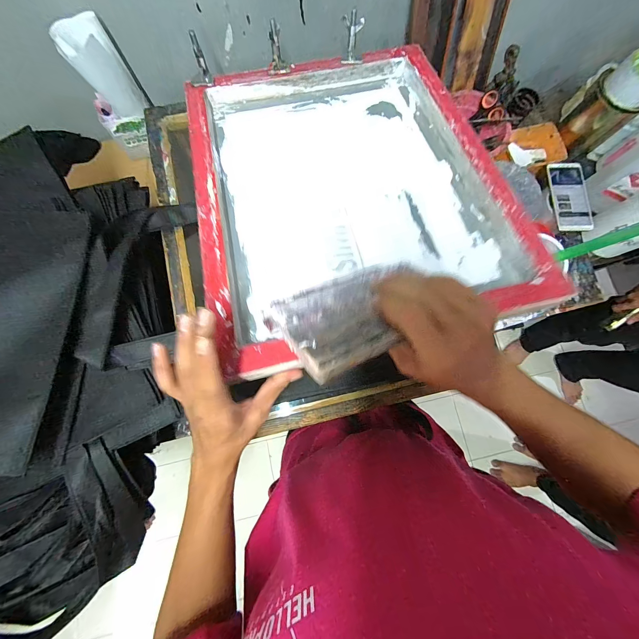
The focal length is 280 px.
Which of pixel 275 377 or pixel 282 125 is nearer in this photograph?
pixel 275 377

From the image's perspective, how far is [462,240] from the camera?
379 mm

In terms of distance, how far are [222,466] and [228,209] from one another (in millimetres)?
333

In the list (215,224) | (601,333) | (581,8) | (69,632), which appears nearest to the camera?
(215,224)

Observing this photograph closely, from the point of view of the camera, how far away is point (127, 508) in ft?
1.334

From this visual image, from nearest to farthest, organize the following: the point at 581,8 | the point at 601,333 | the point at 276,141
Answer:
the point at 276,141 < the point at 581,8 < the point at 601,333

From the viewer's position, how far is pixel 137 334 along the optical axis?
416 mm

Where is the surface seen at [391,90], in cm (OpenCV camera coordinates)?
(12.7, -40.5, 49.5)

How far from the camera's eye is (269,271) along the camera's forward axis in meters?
0.370

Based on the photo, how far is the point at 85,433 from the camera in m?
0.383

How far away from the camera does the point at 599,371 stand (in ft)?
3.706

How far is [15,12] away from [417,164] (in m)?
0.738

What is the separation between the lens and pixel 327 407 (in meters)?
0.441

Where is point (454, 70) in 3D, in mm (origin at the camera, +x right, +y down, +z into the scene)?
(281, -518, 584)

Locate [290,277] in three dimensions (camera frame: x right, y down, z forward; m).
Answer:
(-0.038, -0.056, 0.367)

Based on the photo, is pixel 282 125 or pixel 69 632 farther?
pixel 69 632

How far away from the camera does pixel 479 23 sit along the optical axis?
53.4 cm

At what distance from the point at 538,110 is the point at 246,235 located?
0.805 m

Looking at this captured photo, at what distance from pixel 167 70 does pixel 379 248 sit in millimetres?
574

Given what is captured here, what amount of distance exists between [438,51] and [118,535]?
3.285ft

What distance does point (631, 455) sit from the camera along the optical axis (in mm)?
252

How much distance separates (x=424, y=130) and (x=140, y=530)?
0.772 metres

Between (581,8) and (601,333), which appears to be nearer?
(581,8)
